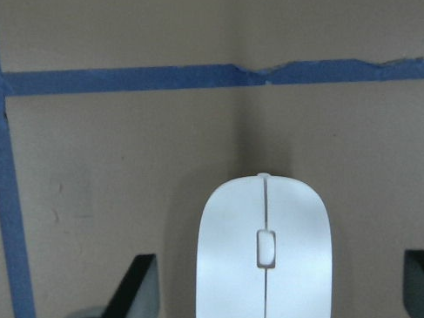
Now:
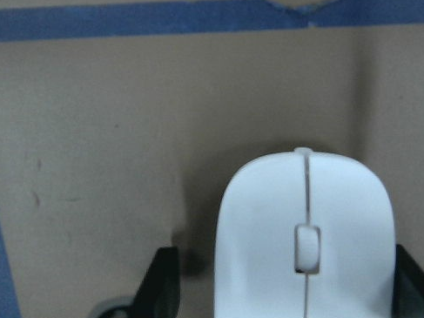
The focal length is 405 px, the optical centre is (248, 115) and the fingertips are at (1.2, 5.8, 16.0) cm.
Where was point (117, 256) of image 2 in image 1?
[118, 263]
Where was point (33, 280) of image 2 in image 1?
[48, 285]
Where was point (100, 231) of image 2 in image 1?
[105, 242]
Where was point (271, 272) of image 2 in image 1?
[239, 268]
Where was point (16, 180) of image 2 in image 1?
[41, 201]
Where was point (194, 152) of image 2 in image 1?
[181, 178]
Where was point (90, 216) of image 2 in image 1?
[98, 230]
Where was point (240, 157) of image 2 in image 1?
[217, 181]
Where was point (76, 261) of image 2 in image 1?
[84, 268]
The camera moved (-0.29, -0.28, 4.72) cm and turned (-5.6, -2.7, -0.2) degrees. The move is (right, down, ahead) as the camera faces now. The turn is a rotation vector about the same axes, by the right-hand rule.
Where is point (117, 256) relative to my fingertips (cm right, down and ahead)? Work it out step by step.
Same point in image 1: (118, 263)
Lens distortion: small
Without the rotation = (118, 263) rotated by (5.6, 2.7, 0.2) degrees = (142, 217)
Disparity in y = 217 − 256 = -39 px
Pixels from centre = 217 − 115 = 102 px
Depth = (focal length × move down − pixels from centre × move ahead) / disparity = (405 × (-0.28) − 102 × 4.72) / (-39) = (-113.4 − 481.44) / (-39) = -594.84 / (-39) = 15.3 cm
Right of the camera = (x − centre x) × depth / focal length = (117 − 248) × 15.3 / 405 = -4.9 cm
Down from the camera = (y − centre y) × depth / focal length = (256 − 115) × 15.3 / 405 = 5.3 cm
Offset = (right, down, depth) − fingertips = (-4.9, 5.3, 15.3) − (1.2, 5.8, 16.0) = (-6.1, -0.5, -0.7) cm
Between the fingers? no
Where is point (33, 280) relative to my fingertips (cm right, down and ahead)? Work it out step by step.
Same point in image 1: (48, 285)
Lens distortion: small
Without the rotation = (48, 285) rotated by (5.6, 2.7, 0.2) degrees = (77, 236)
Disparity in x = 77 − 33 = 44 px
Pixels from centre = 77 − 248 = -171 px
Depth = (focal length × move right − pixels from centre × move ahead) / disparity = (405 × (-0.29) − (-171) × 4.72) / 44 = (-117.45 − (-807.12)) / 44 = 689.67 / 44 = 15.7 cm
Right of the camera = (x − centre x) × depth / focal length = (33 − 248) × 15.7 / 405 = -8.3 cm
Down from the camera = (y − centre y) × depth / focal length = (280 − 115) × 15.7 / 405 = 6.4 cm
Offset = (right, down, depth) − fingertips = (-8.3, 6.4, 15.7) − (1.2, 5.8, 16.0) = (-9.5, 0.6, -0.3) cm
Between the fingers? no
